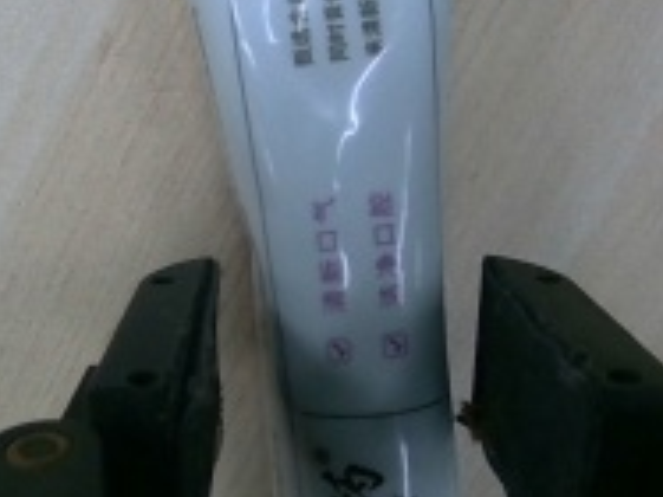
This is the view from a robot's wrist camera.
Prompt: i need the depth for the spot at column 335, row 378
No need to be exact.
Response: 10 centimetres

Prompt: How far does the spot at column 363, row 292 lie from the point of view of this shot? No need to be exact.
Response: 9 centimetres

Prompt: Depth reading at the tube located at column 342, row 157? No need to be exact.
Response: 9 centimetres

